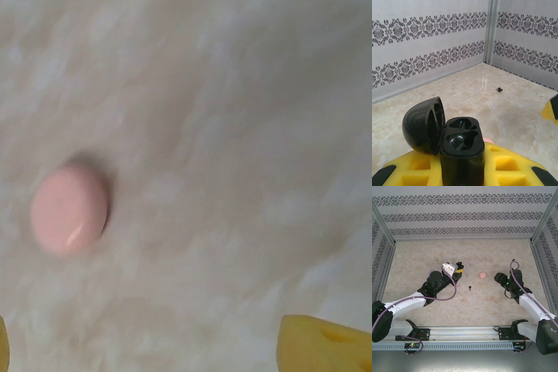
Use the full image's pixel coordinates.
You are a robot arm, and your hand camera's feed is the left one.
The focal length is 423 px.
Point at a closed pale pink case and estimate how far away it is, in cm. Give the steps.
Position in the image: (70, 209)
Edges: (70, 161), (70, 254)
Span in the image = 254 - 161 = 93 px
Physical span ≈ 5.2 cm
Depth = focal length × physical span / span in the image = 423 × 5.2 / 93 = 23.7 cm
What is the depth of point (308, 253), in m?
0.169
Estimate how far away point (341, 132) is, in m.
0.170
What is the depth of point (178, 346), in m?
0.194
